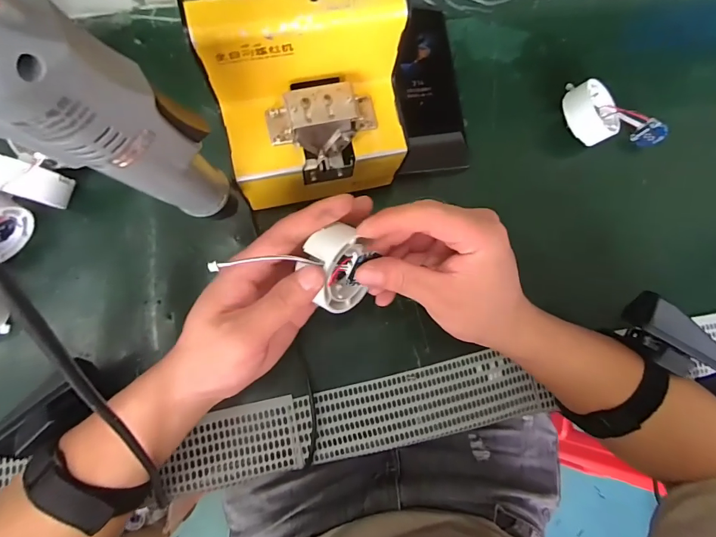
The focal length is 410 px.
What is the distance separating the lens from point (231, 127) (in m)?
0.280

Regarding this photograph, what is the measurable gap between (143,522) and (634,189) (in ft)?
3.344

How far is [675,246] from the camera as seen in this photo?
1.298 ft

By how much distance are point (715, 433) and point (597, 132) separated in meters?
0.256

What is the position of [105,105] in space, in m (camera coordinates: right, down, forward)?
(-0.081, -0.053, 0.134)

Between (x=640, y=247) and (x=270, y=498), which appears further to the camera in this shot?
(x=270, y=498)

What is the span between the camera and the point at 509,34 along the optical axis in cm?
40.1

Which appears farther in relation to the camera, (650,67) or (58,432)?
(650,67)

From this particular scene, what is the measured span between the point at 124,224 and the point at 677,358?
1.445 ft

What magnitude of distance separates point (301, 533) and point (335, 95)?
1.463 feet

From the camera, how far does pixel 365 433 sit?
338 millimetres

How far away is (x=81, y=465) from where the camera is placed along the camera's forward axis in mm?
252

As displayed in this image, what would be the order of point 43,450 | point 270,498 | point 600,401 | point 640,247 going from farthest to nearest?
point 270,498, point 640,247, point 600,401, point 43,450

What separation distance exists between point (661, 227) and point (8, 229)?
22.42 inches

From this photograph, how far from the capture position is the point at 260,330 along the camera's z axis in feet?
0.757

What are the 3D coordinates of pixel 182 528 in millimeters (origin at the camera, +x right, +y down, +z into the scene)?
(-416, 620, 999)

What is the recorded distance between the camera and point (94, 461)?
25.5 centimetres

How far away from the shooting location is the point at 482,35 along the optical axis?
1.301 ft

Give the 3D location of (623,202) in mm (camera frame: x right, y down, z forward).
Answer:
(265, -65, 399)

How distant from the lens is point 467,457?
496mm

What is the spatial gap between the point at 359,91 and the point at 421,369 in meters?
0.224

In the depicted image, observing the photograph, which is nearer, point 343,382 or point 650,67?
point 343,382

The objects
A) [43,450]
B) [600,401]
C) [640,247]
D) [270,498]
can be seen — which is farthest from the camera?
[270,498]
